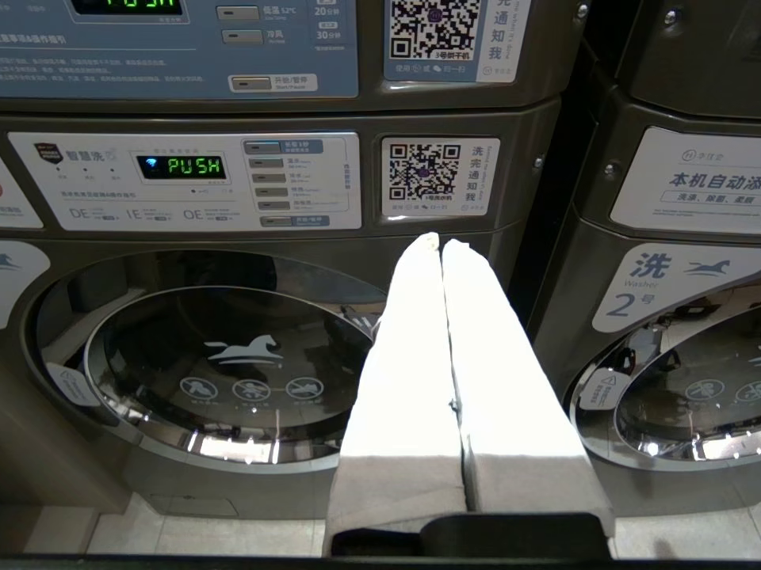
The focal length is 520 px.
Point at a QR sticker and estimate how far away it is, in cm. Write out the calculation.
Position in the image: (433, 24)
Endpoints: (389, 30), (478, 30)
Size in the image = 478 - 389 = 89 px
Real size ≈ 6.4 cm
Depth = focal length * real size / size in the image = 520 * 6.4 / 89 = 37.4 cm
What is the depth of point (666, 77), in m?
0.408
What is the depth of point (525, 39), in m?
0.378
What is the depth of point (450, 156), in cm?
45.2
